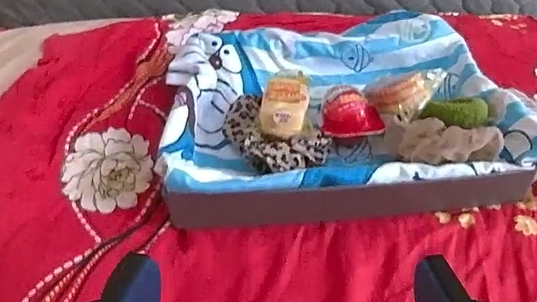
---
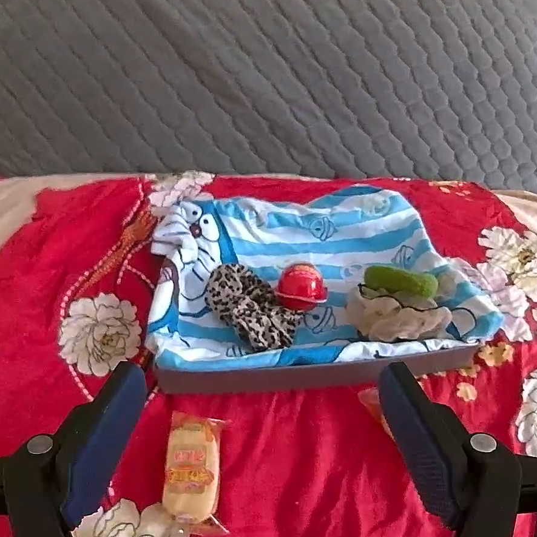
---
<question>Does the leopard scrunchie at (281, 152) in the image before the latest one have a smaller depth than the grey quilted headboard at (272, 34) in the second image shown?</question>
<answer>Yes</answer>
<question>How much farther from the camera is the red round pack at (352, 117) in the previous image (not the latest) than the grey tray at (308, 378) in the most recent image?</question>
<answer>57 mm</answer>
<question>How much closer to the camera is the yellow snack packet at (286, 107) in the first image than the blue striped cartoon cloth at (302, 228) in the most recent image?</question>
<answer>119 mm</answer>
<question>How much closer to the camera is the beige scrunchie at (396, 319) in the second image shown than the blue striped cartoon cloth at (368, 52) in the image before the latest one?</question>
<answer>142 mm</answer>
